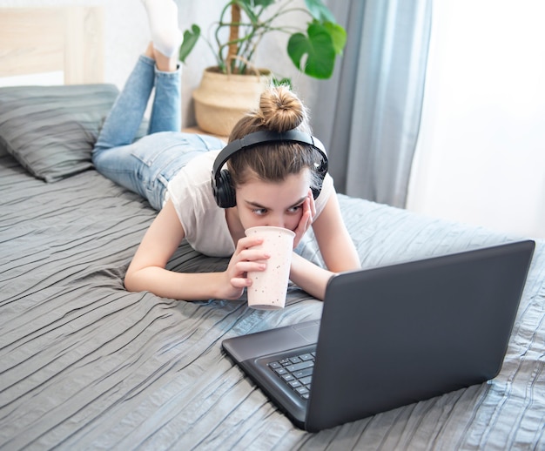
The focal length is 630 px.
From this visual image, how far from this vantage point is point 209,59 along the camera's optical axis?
3029 millimetres

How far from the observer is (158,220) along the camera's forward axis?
131 cm

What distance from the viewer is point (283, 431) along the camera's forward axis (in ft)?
2.85

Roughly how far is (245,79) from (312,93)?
0.62 m

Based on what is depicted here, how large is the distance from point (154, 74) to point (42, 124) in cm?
40

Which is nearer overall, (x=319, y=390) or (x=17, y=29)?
(x=319, y=390)

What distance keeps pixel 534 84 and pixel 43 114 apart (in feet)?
6.10

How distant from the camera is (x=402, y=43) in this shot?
9.05 ft

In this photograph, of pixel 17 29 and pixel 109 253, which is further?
pixel 17 29

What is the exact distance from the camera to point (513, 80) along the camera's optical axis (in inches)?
101

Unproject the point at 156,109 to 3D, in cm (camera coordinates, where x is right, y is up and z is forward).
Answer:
(-38, 38, 208)

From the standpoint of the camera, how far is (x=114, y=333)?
109 centimetres

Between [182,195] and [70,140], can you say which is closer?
[182,195]

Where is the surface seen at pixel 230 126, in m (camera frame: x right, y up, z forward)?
(-0.18, 0.41, 2.62)

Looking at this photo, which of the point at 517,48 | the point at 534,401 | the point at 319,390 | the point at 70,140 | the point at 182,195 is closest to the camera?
the point at 319,390

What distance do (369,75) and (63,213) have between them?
5.62 ft

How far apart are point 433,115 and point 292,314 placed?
6.00 feet

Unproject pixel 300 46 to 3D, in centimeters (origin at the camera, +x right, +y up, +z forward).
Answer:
(12, 73, 258)

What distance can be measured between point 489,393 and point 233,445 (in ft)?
1.37

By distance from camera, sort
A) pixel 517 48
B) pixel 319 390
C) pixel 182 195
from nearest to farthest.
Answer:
pixel 319 390, pixel 182 195, pixel 517 48

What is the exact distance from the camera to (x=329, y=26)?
8.46ft

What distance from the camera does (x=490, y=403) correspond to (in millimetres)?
956

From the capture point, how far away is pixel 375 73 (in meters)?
2.88
